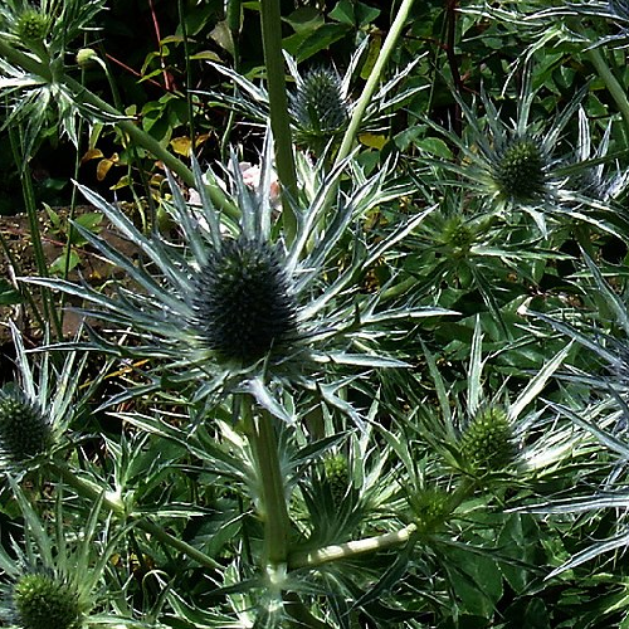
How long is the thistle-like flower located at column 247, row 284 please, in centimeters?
About 9.7 cm.
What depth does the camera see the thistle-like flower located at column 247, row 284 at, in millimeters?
About 446 mm.
